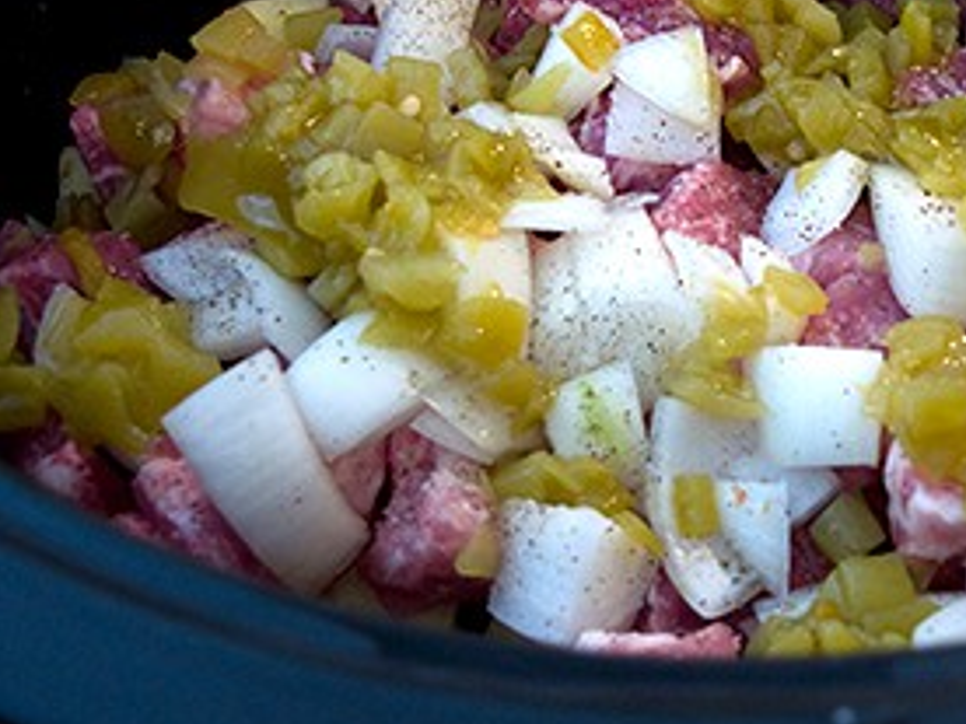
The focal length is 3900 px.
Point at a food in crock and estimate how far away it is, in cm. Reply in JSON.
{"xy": [740, 274], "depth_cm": 60.0}
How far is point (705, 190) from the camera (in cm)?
61.5
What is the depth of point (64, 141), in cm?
64.8
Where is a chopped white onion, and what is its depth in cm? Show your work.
Position in the image: (267, 473)
Edge pixels: (211, 379), (334, 578)
Span in the image = sqrt((334 - 211)^2 + (578 - 379)^2) = 234 px
Real span ≈ 3.4 cm
Depth = focal length * real span / span in the image = 3900 * 3.4 / 234 = 56.7 cm
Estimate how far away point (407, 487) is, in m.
0.58
